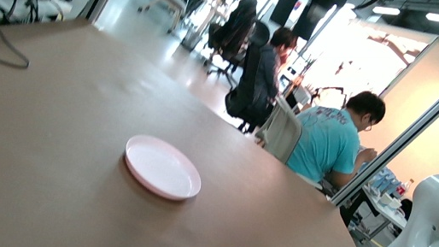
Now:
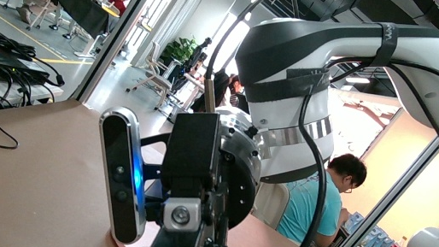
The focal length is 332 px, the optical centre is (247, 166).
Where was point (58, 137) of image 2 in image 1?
[69, 58]
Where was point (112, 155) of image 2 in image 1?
moved
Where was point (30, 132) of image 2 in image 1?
[41, 52]
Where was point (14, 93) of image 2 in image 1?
[21, 7]
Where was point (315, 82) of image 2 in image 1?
moved
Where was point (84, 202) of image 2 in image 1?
[97, 127]
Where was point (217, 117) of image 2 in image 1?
moved
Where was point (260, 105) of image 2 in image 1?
moved
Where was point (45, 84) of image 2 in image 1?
out of view
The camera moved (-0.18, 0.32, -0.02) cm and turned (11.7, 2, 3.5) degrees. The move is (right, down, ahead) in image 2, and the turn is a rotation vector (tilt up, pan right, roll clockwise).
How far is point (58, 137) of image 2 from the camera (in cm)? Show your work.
Match in image 1: (69, 58)
Lens distortion: small
With the camera's turn undone = (69, 58) rotated by (-11.7, -2, -3.5) degrees = (57, 139)
Parallax in y = 139 - 137 = 2 px, too small to triangulate
Estimated depth ~ 88.4 cm
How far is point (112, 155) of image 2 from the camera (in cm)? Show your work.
Match in image 1: it moved, so can't triangulate
Estimated depth ~ 23.2 cm
